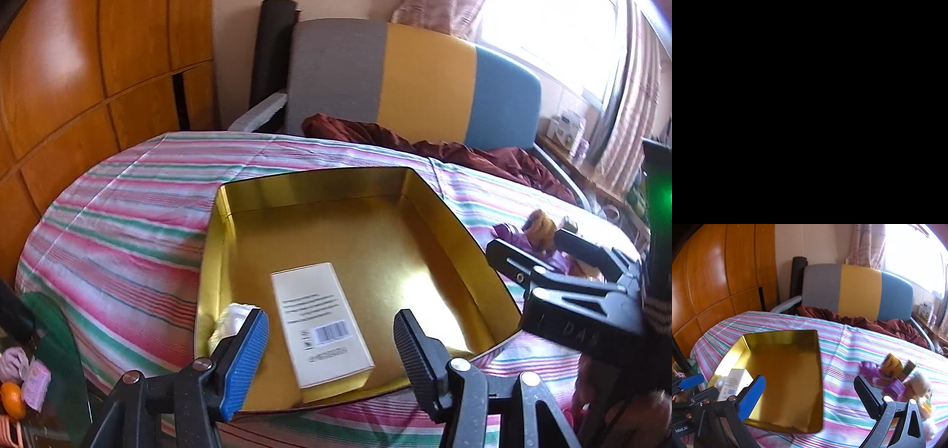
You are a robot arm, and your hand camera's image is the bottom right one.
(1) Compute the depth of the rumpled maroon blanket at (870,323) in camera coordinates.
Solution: about 42.7 cm
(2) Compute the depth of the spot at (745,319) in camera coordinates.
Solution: about 58.4 cm
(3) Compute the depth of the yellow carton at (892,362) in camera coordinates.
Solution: about 20.6 cm
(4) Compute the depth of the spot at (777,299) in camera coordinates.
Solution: about 133.8 cm
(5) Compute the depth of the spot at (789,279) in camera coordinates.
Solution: about 117.6 cm
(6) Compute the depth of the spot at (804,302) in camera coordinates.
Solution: about 100.4 cm
